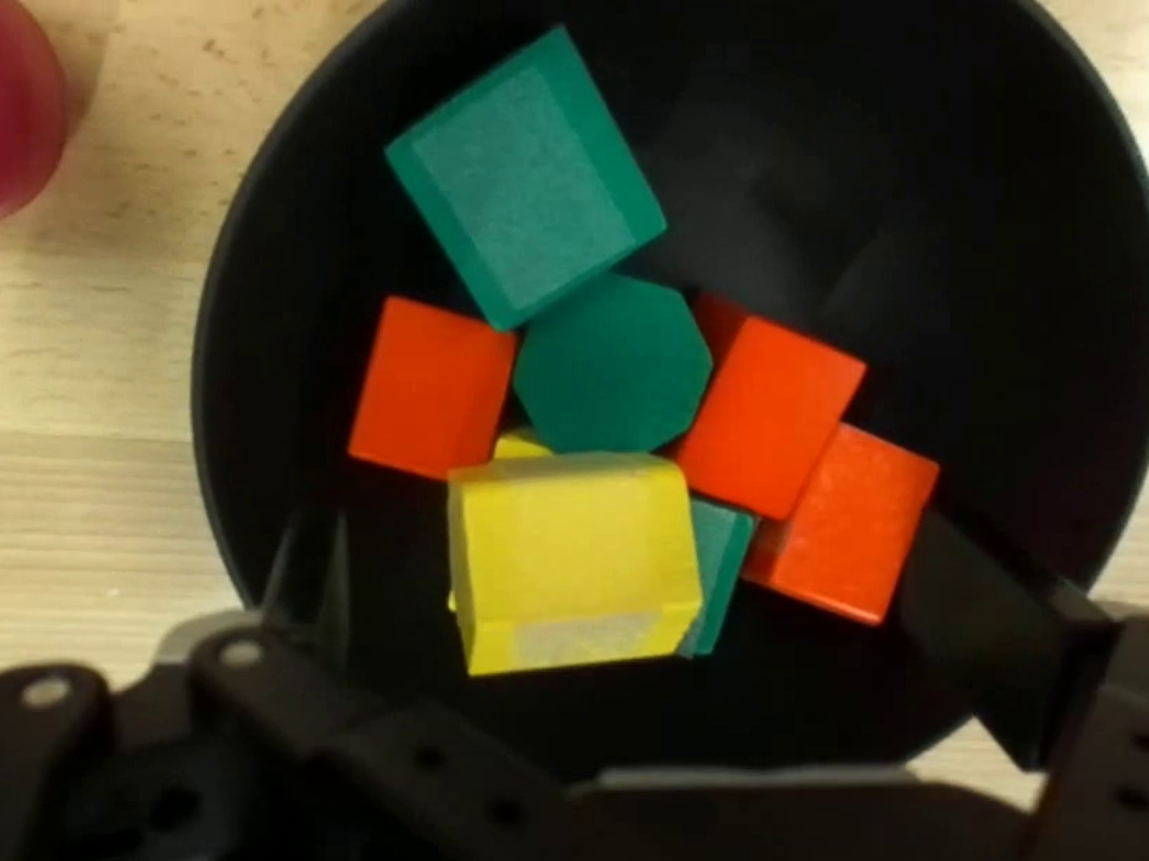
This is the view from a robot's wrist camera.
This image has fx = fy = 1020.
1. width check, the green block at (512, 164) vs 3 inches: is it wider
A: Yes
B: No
B
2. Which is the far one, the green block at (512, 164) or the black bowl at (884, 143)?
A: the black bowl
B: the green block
A
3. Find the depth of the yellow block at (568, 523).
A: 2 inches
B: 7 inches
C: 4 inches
B
